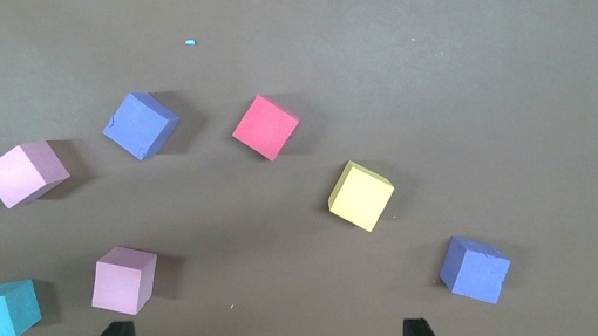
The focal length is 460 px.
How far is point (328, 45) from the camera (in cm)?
58.9
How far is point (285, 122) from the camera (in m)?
0.544
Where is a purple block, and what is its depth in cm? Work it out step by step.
Pixel: (475, 269)
Edges: (443, 261), (505, 278)
Size in the image = √((505 - 443)² + (278 - 261)²) = 64 px
Actual size ≈ 7.9 cm
Depth = focal length × actual size / size in the image = 460 × 7.9 / 64 = 56.8 cm
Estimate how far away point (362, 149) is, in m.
0.605
